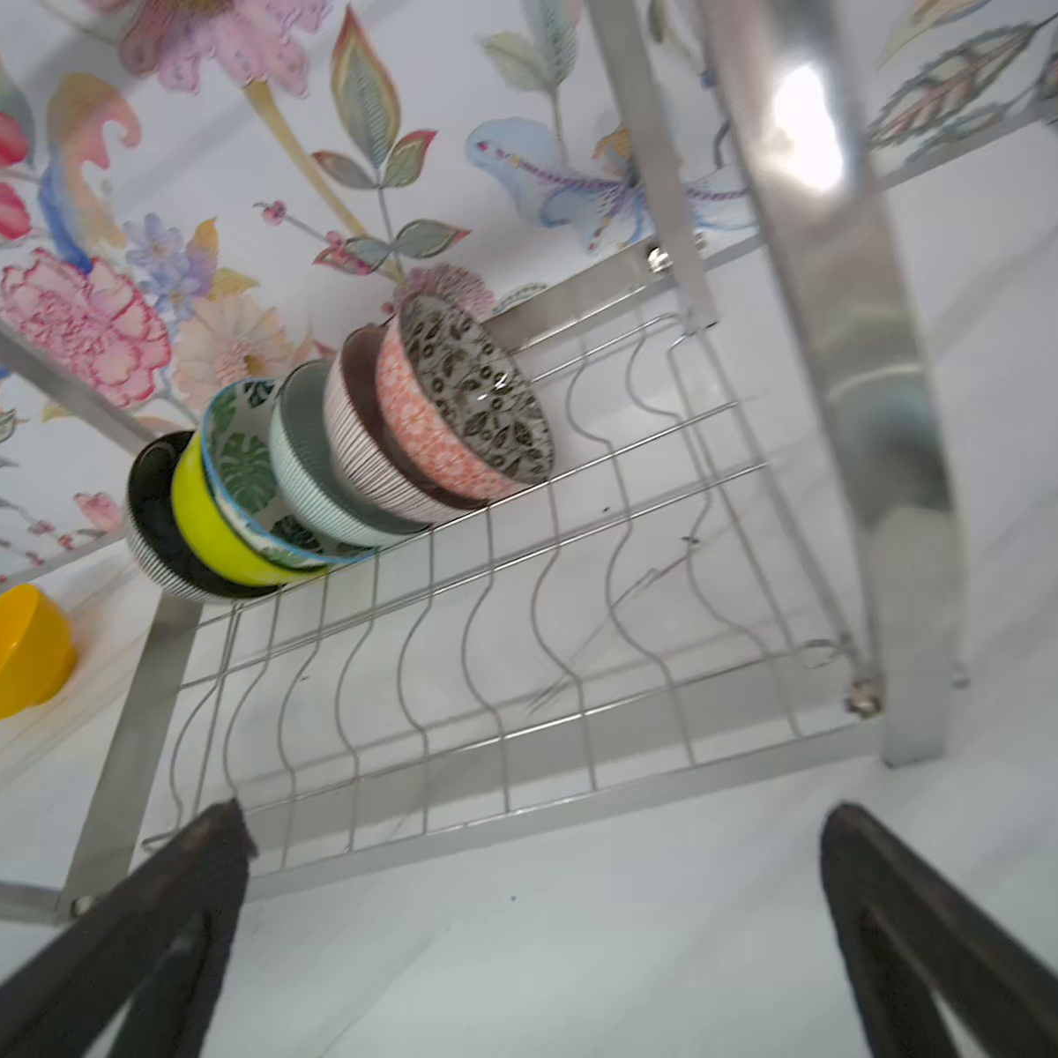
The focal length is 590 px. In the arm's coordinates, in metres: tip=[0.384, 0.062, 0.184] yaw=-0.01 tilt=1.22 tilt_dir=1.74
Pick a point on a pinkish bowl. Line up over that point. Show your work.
Pinkish bowl: pixel (434, 430)
Spot straight below the gripper: (729, 950)
Error right in the picture: about -0.073 m
Error up in the picture: about 0.181 m
Picture right, in the arm's axes = (cos(yaw), sin(yaw)) = (cos(-0.01), sin(-0.01)) = (1.000, -0.010)
Picture up, in the arm's axes = (-sin(yaw), cos(yaw)) = (0.010, 1.000)
Move = error right * picture right + error up * picture up = -0.073 * (1.000, -0.010) + 0.181 * (0.010, 1.000) = (-0.071, 0.182) m
Target = tip + move = (0.384, 0.062) + (-0.071, 0.182) = (0.313, 0.244) m
Length of the move = sqrt((-0.071)^2 + 0.182^2) = 0.195 m
Lined up before moving (within 0.02 m)? 0.195 >= 0.02, so no
